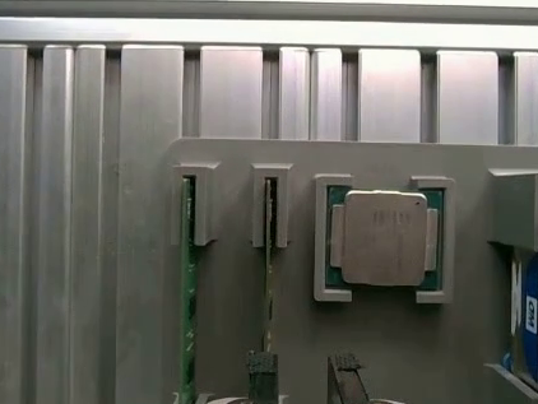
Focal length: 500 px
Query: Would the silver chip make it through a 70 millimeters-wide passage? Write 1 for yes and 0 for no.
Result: 1
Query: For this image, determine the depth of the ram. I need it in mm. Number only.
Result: 225
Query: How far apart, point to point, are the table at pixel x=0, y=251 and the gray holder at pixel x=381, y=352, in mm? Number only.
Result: 195
